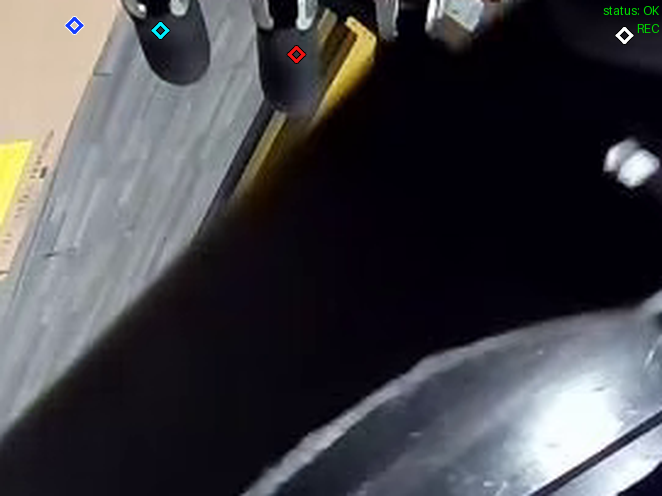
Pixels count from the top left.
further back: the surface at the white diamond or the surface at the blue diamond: the surface at the blue diamond
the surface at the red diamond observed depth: 17.5 cm
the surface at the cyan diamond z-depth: 16.5 cm
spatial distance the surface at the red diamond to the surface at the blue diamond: 28.4 cm
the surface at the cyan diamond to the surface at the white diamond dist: 11.8 cm
